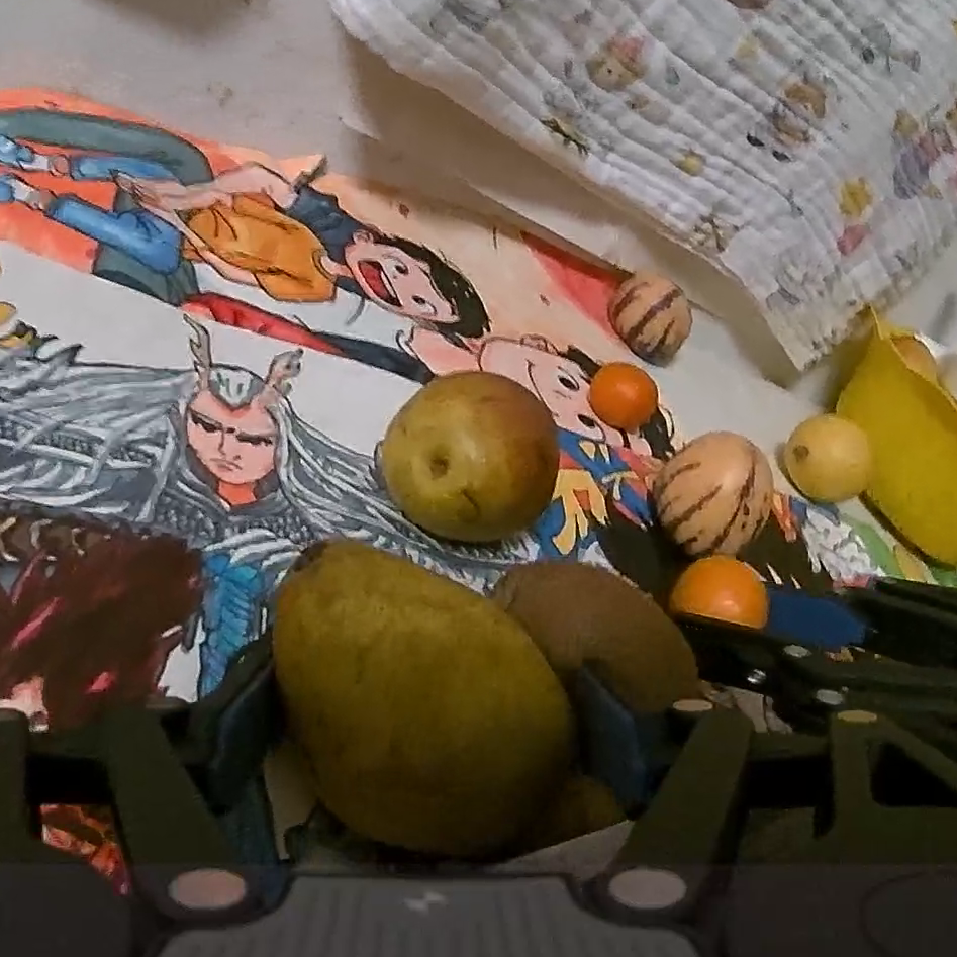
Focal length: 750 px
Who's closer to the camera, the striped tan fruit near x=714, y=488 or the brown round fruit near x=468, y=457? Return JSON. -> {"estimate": "brown round fruit"}
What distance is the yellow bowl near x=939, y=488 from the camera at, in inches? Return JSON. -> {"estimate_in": 16.6}
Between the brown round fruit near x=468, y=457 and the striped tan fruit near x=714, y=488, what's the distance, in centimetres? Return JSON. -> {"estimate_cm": 13.0}
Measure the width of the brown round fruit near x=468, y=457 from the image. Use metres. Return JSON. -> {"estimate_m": 0.052}
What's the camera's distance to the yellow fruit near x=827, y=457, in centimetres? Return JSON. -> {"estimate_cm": 40.3}
